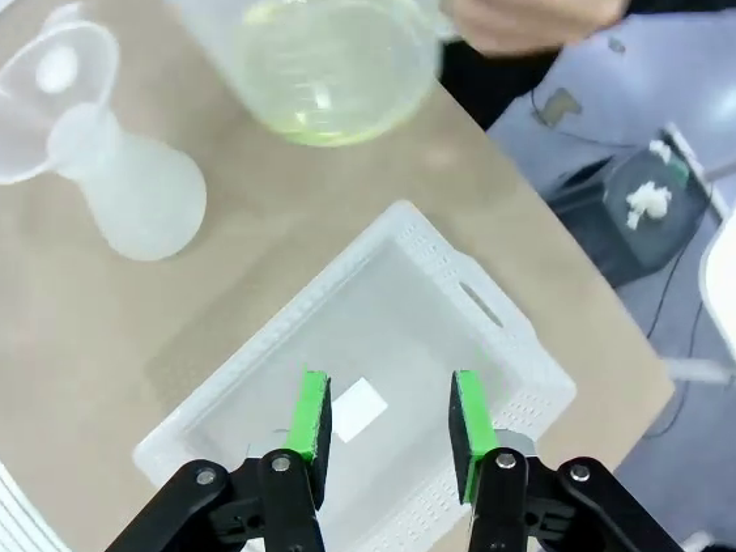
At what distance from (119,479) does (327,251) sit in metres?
0.29

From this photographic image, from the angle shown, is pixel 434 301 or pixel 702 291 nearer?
pixel 434 301

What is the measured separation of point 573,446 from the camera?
424mm

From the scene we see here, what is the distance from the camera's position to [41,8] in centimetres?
40.9

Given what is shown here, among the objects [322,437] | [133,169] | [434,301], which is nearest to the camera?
[322,437]

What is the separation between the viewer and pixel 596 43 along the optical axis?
5.182 ft

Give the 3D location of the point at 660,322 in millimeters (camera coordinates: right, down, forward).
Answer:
(1012, 156, 1405)

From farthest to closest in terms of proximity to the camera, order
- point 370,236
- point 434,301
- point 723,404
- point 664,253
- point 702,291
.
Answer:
point 723,404 → point 664,253 → point 702,291 → point 434,301 → point 370,236

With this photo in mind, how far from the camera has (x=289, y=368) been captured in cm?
40.1

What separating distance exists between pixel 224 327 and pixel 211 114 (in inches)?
8.03

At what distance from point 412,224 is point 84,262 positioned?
0.30 metres

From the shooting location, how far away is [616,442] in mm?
431

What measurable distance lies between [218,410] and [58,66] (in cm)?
30.2

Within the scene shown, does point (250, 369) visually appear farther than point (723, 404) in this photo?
No

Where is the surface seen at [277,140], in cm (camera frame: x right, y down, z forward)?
(-8.5, -12.7, 42.5)

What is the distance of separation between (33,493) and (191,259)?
0.970ft

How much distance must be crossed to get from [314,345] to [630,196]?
0.89m

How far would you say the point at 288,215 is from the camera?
0.42 metres

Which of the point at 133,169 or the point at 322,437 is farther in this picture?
the point at 133,169

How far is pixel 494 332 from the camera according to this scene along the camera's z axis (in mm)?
425

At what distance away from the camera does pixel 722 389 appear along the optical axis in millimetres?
1437

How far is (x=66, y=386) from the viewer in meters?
0.37

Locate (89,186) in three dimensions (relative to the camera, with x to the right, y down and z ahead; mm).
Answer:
(-175, -57, 257)
